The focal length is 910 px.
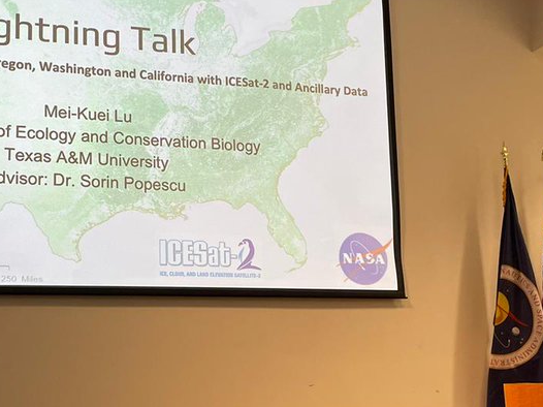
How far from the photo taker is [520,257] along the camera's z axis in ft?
16.3

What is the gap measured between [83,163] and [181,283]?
2.43 feet

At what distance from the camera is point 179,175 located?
443cm

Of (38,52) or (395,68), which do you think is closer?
(38,52)

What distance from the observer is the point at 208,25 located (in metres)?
4.67

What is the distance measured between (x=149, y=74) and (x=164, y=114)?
212mm

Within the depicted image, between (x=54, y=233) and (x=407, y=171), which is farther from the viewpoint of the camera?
(x=407, y=171)

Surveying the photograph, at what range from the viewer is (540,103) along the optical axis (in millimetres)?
5392

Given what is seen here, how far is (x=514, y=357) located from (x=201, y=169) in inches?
74.1

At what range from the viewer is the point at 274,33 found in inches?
189

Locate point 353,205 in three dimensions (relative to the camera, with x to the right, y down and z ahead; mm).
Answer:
(419, 9, 4778)

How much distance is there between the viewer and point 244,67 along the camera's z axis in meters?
4.70

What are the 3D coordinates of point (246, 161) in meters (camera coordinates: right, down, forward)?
(-0.13, -0.21, 4.58)

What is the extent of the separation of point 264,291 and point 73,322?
95 cm

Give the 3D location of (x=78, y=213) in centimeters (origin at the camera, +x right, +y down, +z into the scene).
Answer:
(-90, 5, 419)

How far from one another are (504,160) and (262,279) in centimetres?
162

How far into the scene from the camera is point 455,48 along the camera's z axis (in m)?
5.25

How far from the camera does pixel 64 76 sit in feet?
14.1

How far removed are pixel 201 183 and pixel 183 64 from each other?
62cm

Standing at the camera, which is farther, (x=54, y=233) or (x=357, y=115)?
(x=357, y=115)

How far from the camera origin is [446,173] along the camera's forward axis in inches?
200
